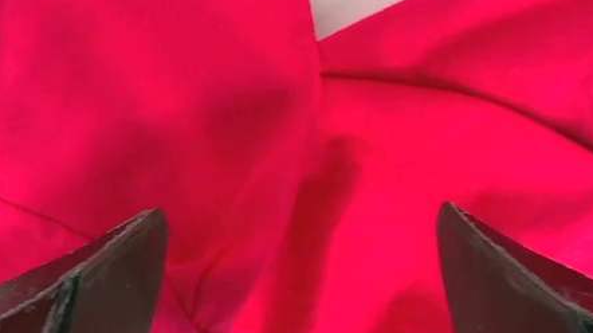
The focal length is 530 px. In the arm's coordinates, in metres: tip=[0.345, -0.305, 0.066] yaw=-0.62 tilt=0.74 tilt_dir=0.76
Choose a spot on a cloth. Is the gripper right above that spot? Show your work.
Cloth: pixel (134, 62)
Going straight down, the gripper lands at: (284, 192)
Offset right in the image ≈ -0.049 m
Offset up in the image ≈ 0.044 m
Image right, in the arm's axes = (cos(yaw), sin(yaw)) = (cos(-0.62), sin(-0.62)) = (0.814, -0.581)
Image up, in the arm's axes = (-sin(yaw), cos(yaw)) = (0.581, 0.814)
Move = offset right · image right + offset up · image up = -0.049 · (0.814, -0.581) + 0.044 · (0.581, 0.814) = (-0.014, 0.064) m
New position = tip + move = (0.345, -0.305) + (-0.014, 0.064) = (0.331, -0.241) m
Length of the move = √((-0.014)² + 0.064²) = 0.066 m
Lined up (within 0.02 m)? 0.066 ≥ 0.02, so no
